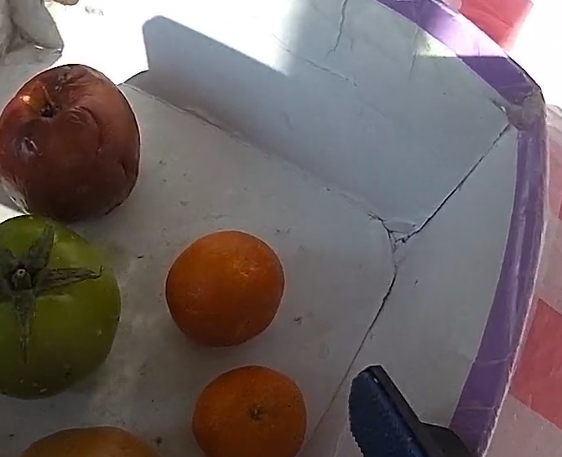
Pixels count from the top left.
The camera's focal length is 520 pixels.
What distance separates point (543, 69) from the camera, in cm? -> 33.4 centimeters.
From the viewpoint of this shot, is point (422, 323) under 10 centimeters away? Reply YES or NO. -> NO.
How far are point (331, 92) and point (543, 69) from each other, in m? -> 0.222 meters.
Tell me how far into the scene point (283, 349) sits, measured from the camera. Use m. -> 0.223 meters.
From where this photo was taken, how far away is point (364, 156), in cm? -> 22.9 centimeters.
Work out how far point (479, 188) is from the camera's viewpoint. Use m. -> 0.174 meters.
